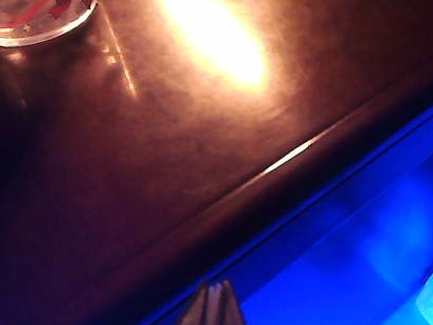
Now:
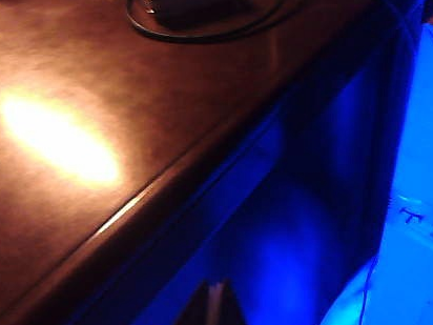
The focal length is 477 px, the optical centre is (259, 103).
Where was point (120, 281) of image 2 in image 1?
[341, 180]
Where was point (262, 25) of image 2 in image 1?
out of view
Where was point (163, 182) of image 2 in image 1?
[398, 88]
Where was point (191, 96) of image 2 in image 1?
out of view
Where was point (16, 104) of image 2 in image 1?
out of view
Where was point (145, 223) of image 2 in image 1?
[377, 127]
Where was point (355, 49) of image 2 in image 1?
out of view
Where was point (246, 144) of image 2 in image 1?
out of view
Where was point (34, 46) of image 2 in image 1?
out of view
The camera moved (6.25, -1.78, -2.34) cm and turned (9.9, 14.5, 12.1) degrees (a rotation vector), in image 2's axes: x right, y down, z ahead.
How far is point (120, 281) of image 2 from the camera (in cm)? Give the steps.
Same point in image 1: (341, 180)
Lens distortion: small
With the camera's turn undone = (341, 180) rotated by (-9.9, -14.5, -12.1) degrees = (244, 259)
Shift in x = 244 − 120 = 124 px
Pixels from centre = 244 − 259 = -15 px
Depth = (focal length × move right − pixels from centre × move ahead) / shift = (477 × 6.25 − (-15) × (-2.34)) / 124 = (2981.25 − 35.1) / 124 = 2946.15 / 124 = 23.8 cm
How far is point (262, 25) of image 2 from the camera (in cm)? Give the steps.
Same point in image 1: out of view, so can't triangulate
Depth by eye ≈ 40.9 cm
